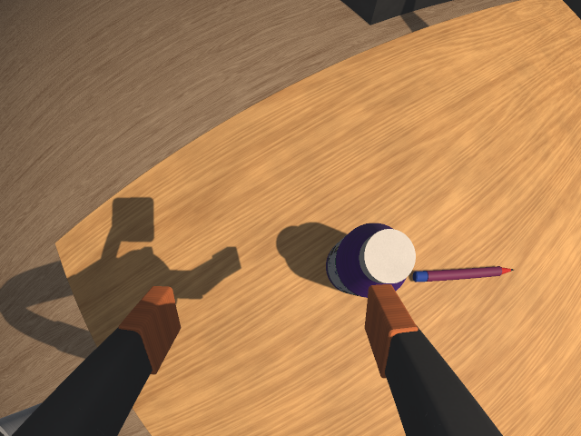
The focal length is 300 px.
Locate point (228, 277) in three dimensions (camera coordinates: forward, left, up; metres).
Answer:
(0.258, 0.055, -0.053)

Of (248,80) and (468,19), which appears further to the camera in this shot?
(248,80)

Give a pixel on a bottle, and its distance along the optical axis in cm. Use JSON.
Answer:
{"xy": [371, 261], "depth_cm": 15.5}

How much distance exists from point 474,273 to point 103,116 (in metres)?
1.292

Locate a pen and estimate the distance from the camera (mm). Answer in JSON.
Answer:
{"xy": [458, 273], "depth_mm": 245}

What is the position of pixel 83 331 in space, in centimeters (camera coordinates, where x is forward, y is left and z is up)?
(83.4, 73.2, -40.1)

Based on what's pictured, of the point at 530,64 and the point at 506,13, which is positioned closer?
the point at 530,64

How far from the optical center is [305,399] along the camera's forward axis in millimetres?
234

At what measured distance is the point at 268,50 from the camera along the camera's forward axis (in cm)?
105.1

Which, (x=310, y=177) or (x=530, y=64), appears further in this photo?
(x=530, y=64)

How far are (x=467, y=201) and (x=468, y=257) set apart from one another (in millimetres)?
58

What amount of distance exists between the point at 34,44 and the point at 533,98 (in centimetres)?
231.5

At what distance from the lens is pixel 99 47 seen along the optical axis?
1.101 m

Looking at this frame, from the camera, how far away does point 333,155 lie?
281 millimetres

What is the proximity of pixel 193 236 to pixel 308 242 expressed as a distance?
105 millimetres

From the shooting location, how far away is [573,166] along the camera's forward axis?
0.279 m

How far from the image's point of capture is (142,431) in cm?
75.9

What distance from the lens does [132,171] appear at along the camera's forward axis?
952 millimetres

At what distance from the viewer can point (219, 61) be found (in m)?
1.045
